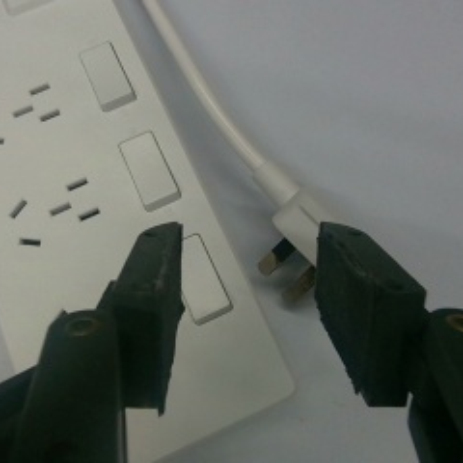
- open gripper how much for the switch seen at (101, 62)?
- 14 mm.
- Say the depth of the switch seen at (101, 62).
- 166 mm.
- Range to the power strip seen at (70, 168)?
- 157 mm.
